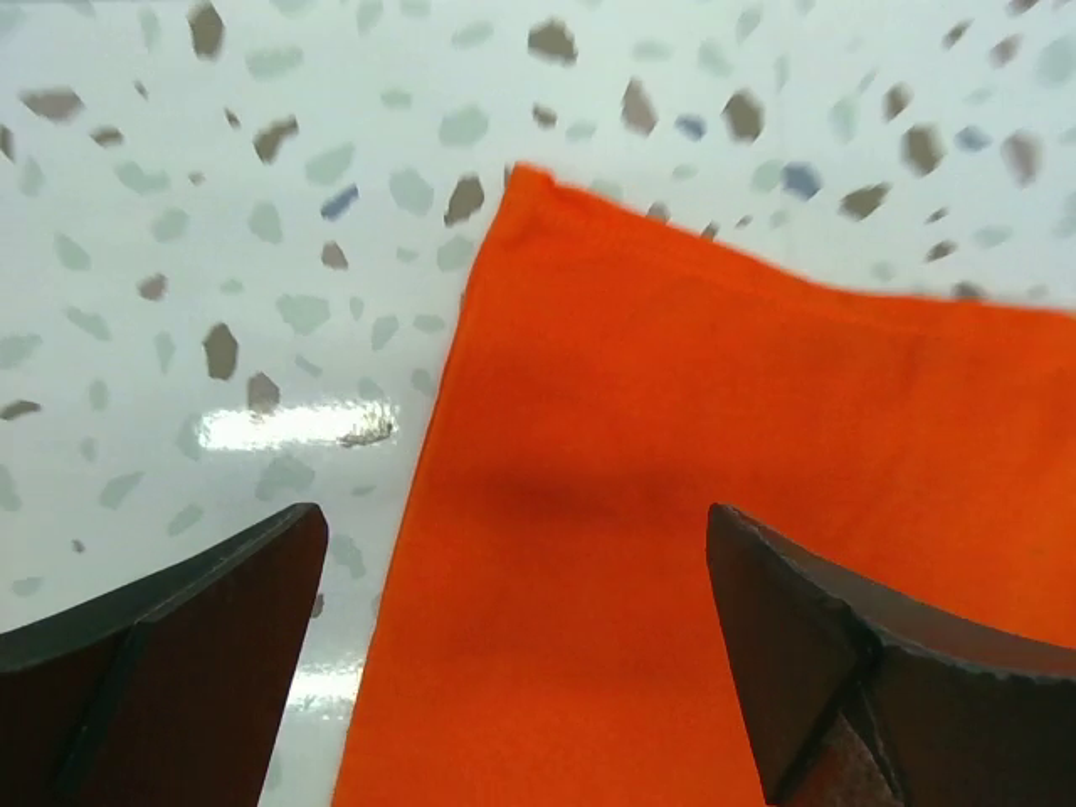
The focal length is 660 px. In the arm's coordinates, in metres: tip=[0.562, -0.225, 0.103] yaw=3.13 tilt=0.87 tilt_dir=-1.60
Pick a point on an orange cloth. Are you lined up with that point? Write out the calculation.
Orange cloth: pixel (644, 377)
Going straight down, the gripper lands at: (519, 481)
Offset right in the picture ≈ 0.046 m
Offset up in the picture ≈ 0.039 m
Picture right, in the arm's axes = (cos(yaw), sin(yaw)) = (cos(3.13), sin(3.13)) = (-1.000, 0.012)
Picture up, in the arm's axes = (-sin(yaw), cos(yaw)) = (-0.012, -1.000)
Move = offset right × picture right + offset up × picture up = 0.046 × (-1.000, 0.012) + 0.039 × (-0.012, -1.000) = (-0.046, -0.038) m
Target = tip + move = (0.562, -0.225) + (-0.046, -0.038) = (0.516, -0.263) m
Distance to move = √((-0.046)² + (-0.038)²) = 0.060 m
Lined up (within 0.02 m)? 0.060 ≥ 0.02, so no
